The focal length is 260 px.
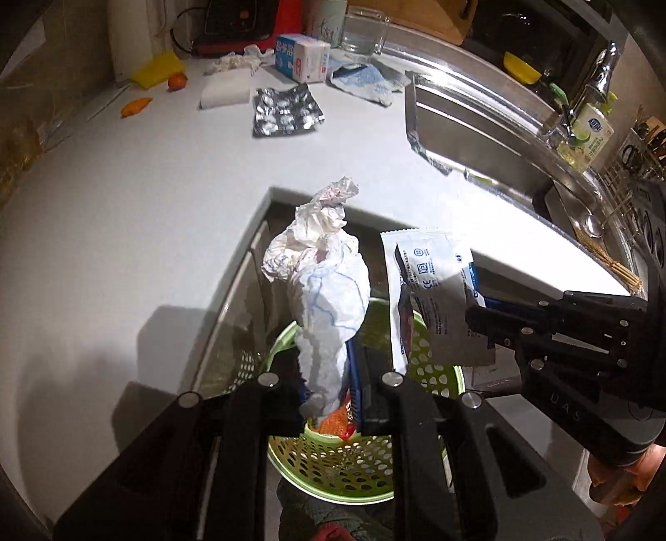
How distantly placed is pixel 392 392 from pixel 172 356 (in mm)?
121

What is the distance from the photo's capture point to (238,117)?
0.767 ft

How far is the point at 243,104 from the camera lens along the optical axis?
250mm

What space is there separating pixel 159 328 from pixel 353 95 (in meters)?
0.347

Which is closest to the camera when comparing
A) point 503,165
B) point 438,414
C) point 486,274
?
point 438,414

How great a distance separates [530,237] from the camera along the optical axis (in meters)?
0.214

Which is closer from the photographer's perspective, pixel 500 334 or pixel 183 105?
pixel 500 334

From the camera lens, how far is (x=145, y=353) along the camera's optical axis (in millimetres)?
118

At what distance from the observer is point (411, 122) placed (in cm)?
27.5

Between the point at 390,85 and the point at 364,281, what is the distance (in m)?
0.379

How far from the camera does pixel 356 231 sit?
0.693ft

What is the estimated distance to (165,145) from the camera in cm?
20.3

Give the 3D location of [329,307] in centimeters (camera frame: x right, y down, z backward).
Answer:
(0.1, 1.4, -9.5)

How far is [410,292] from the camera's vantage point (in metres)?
0.164

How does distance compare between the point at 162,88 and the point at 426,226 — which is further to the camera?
the point at 162,88

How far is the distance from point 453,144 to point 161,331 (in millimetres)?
682

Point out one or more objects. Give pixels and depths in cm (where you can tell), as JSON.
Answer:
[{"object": "yellow sponge", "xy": [160, 68]}, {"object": "milk carton", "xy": [301, 56], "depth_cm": 25.1}, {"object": "foil blister sheet", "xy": [287, 112], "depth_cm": 24.2}, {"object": "crumpled tissue", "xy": [329, 287], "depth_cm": 9.9}, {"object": "counter", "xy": [125, 216], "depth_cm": 15.8}, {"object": "blue-and-white wrapper", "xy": [366, 81], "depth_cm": 30.1}]

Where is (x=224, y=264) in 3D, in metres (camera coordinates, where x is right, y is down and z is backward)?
(-0.065, -0.003, -0.153)
